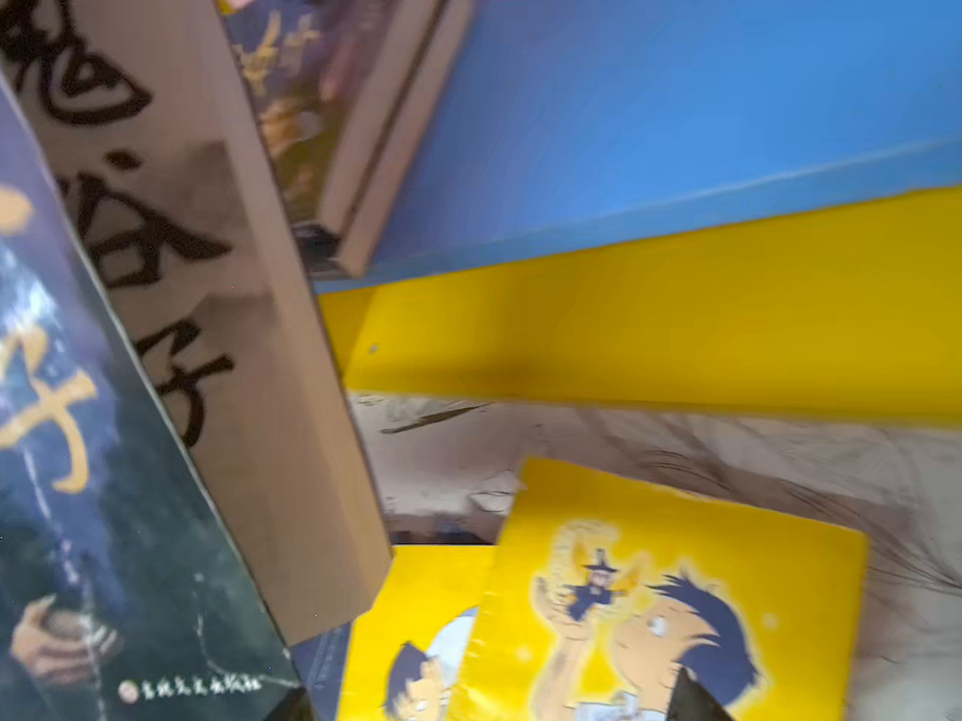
Reading the image line by line, starting at the top like a page of text, which of the yellow book at 645,581 or the top book at 328,53 comes later?
the yellow book
Is pulling the top book at 328,53 to the left in the photo a way to move it away from the yellow book at 645,581?
yes
Between the yellow book at 645,581 and the top book at 328,53, which has the smaller pixel column number, counting from the image's left edge: the top book at 328,53 or the yellow book at 645,581?
the top book
